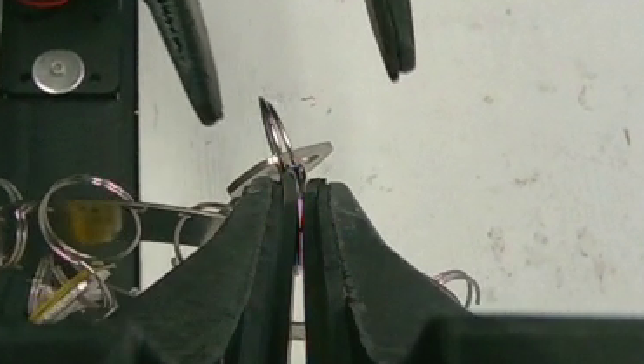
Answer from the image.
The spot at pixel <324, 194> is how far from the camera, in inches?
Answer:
approx. 5.2 inches
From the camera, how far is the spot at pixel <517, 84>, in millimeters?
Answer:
approx. 538 millimeters
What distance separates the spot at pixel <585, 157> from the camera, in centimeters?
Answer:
approx. 53.5 centimeters
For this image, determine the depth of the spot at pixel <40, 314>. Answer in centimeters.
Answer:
approx. 40.8 centimeters
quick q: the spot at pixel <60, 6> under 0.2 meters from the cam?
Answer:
no
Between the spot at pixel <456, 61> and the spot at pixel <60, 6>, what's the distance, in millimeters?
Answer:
approx. 269 millimeters
